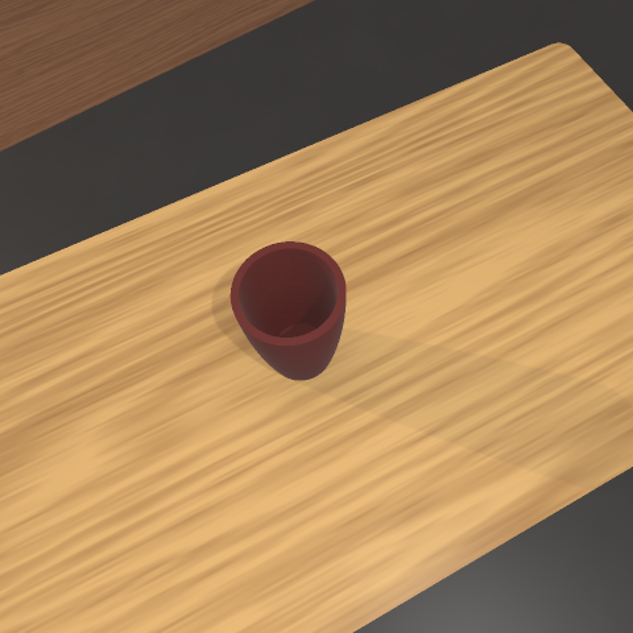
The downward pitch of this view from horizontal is 66°.
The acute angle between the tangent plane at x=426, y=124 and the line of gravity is 90°.
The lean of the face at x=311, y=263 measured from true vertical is 2°.
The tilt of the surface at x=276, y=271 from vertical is 3°.
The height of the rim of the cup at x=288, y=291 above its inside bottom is 7.3 centimeters.
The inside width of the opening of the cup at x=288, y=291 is 4.6 centimeters.
